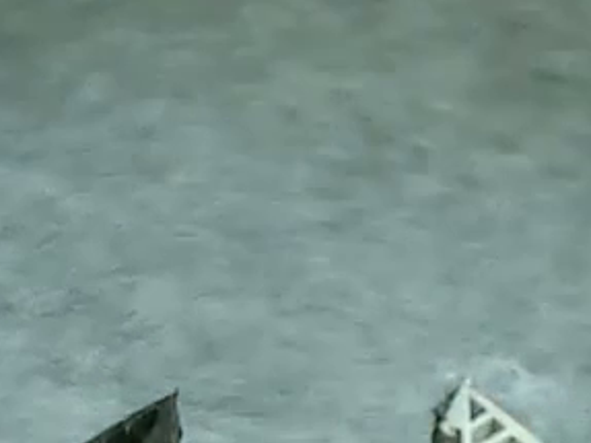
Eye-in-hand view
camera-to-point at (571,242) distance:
249 millimeters
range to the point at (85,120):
258 millimeters
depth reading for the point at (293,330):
251 millimeters
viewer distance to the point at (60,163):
257 millimeters
